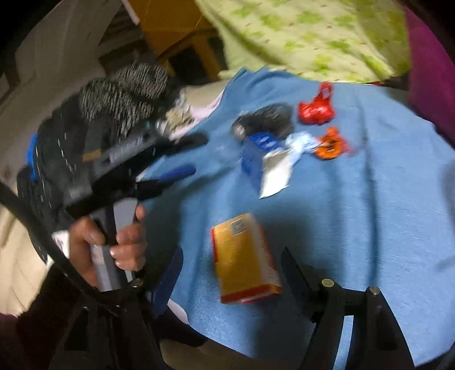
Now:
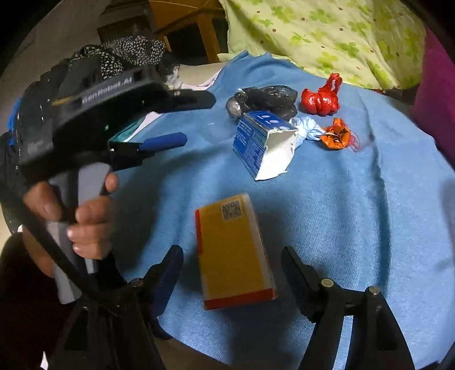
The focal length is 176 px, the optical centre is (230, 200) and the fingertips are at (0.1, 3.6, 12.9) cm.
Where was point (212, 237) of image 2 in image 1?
[224, 249]
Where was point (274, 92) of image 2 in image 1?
[269, 114]
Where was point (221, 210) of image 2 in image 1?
[230, 227]
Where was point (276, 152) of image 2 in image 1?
[275, 171]
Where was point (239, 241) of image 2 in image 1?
[243, 249]
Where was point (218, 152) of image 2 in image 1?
[228, 173]
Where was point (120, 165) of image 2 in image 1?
[145, 196]
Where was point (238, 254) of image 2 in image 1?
[243, 259]
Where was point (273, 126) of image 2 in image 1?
[268, 150]
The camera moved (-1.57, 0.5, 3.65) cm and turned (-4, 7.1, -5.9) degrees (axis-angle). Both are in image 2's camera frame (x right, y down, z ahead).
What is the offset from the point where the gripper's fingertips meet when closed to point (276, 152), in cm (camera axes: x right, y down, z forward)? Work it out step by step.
Match in image 1: (275, 171)
Lens distortion: small
Without the rotation = (275, 171) rotated by (4, -7.1, 5.9) degrees = (256, 163)
Disparity in x = 256 - 276 = -20 px
Pixels from centre = 256 - 230 = 26 px
Depth = (focal length * move right - pixels from centre * move ahead) / disparity = (176 * (-1.57) - 26 * 3.65) / (-20) = (-276.32 - 94.9) / (-20) = -371.22 / (-20) = 18.6 cm
Right of the camera ≈ 5.1 cm
Down from the camera ≈ -5.4 cm
Offset = (right, down, depth) - fingertips = (5.1, -5.4, 18.6) - (0.1, 3.6, 12.9) = (5.0, -9.0, 5.7) cm
Between the fingers? no
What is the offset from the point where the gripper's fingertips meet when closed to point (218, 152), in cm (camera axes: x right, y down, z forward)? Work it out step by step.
Match in image 1: (228, 173)
Lens distortion: small
Without the rotation = (228, 173) rotated by (4, -7.1, 5.9) degrees = (209, 159)
Disparity in x = 209 - 218 = -9 px, too small to triangulate
Estimated depth ≈ 25.6 cm
Right of the camera ≈ -1.8 cm
Down from the camera ≈ -7.2 cm
Offset = (right, down, depth) - fingertips = (-1.8, -7.2, 25.6) - (0.1, 3.6, 12.9) = (-1.9, -10.8, 12.7) cm
Between the fingers? no
